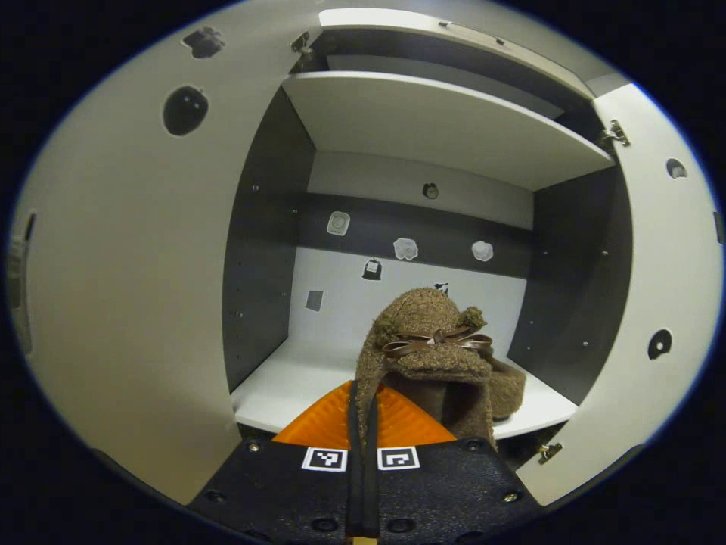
Question: In terms of distance to the camera, which is greater: the shoe cabinet at pixel x=410, y=129 or the spot at x=176, y=197?
Answer: The shoe cabinet at pixel x=410, y=129

Question: Which of the spot at x=473, y=196 and the thin glossy bow at pixel x=435, y=341 is at the greater distance from the camera?
Answer: The spot at x=473, y=196

Question: How far away does the spot at x=400, y=111 sit from the point where this was shot?
Answer: Approx. 25.9 centimeters

Question: The spot at x=411, y=206 or the spot at x=231, y=153, which one's closer?
Answer: The spot at x=231, y=153

